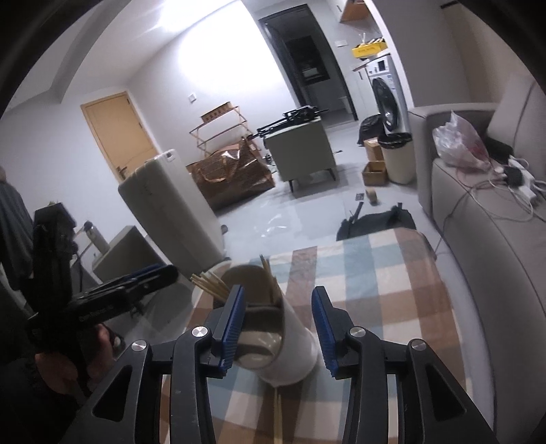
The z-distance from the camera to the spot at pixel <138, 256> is 114.9 cm.
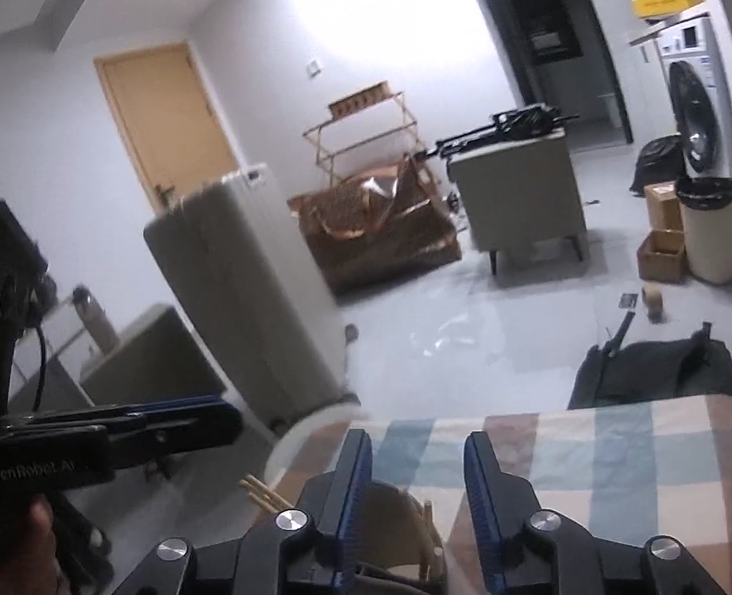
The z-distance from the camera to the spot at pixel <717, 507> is 20.7 cm.
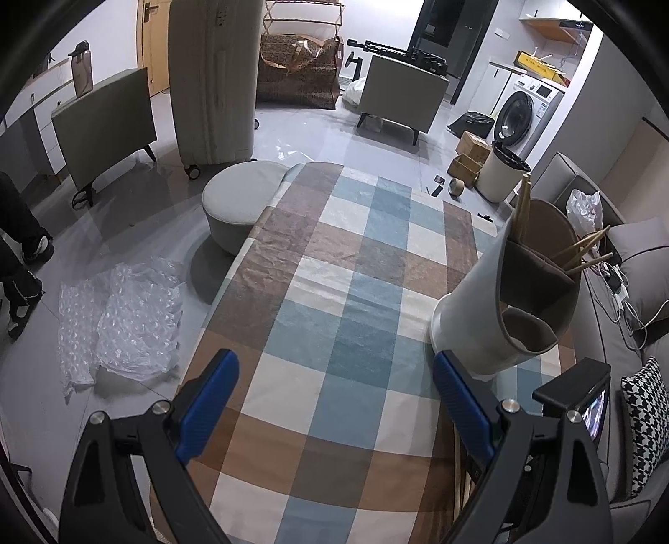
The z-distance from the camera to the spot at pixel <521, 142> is 109.5 cm.
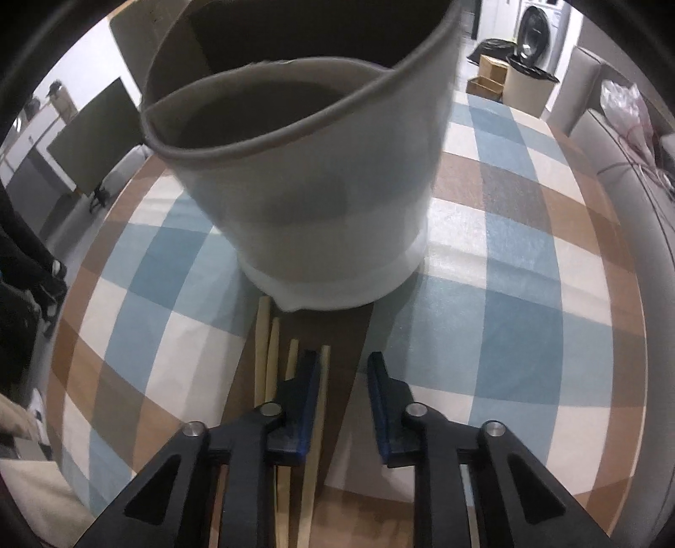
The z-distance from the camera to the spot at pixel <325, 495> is 10.3 cm.
